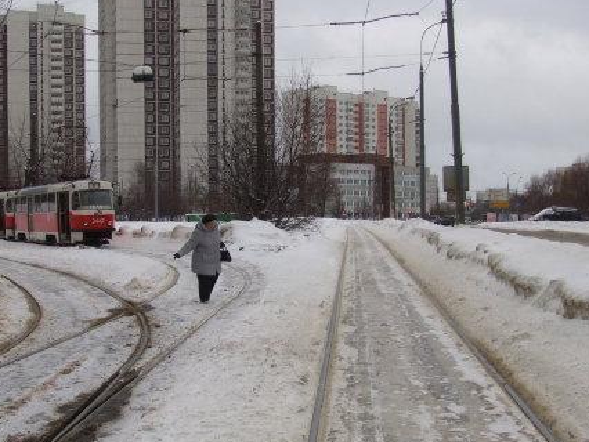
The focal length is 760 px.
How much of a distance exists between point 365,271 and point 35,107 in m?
23.7

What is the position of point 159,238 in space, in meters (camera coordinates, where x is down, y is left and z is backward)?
(0.81, 6.33, -35.52)

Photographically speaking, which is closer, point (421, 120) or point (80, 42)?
point (80, 42)

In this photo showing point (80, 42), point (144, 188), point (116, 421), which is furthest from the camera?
point (144, 188)

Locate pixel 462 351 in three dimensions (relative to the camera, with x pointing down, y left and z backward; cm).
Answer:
(145, -186, -857)

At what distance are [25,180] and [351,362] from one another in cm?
4416

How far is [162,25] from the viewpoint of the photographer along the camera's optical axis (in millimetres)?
29470

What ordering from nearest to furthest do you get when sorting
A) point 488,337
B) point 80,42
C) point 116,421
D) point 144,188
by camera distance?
point 116,421 → point 488,337 → point 80,42 → point 144,188

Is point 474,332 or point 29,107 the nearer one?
point 474,332

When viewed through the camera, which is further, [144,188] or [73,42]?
[144,188]

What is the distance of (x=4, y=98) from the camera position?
21.6 meters

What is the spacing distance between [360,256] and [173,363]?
17.8 m

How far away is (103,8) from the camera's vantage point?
32.0m

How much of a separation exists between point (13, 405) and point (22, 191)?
31662mm

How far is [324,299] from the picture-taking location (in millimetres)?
13040

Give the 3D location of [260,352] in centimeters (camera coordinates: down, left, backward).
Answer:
(142, 36, -813)

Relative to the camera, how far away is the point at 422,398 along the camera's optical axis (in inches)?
254

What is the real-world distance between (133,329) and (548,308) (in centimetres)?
537

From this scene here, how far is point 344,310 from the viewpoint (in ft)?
39.2

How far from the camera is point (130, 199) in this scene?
7277 cm

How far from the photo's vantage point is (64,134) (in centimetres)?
4784

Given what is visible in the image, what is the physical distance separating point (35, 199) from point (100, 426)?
30.6 m

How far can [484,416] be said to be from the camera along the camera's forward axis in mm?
5903
